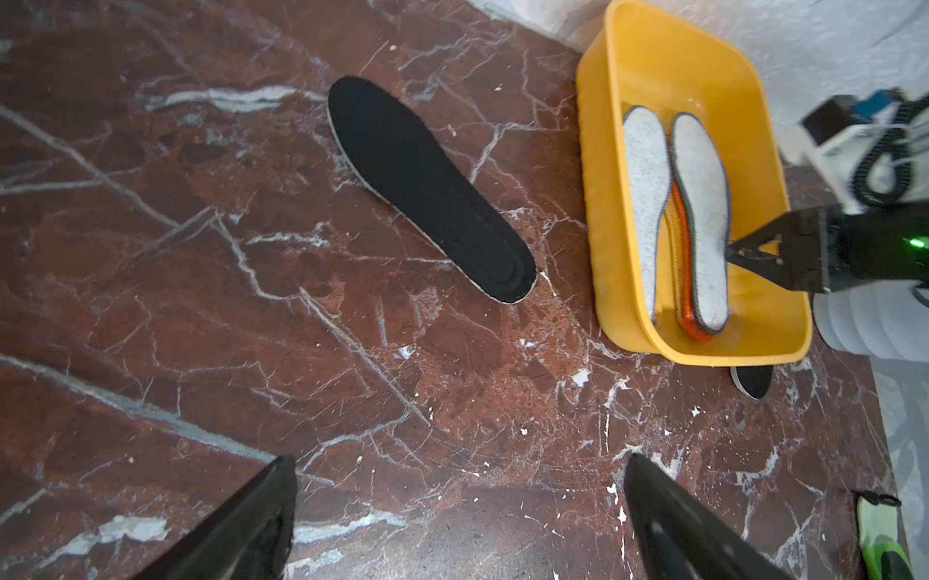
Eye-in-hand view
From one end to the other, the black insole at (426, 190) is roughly 238 mm.
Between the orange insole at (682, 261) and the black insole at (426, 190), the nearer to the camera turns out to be the black insole.
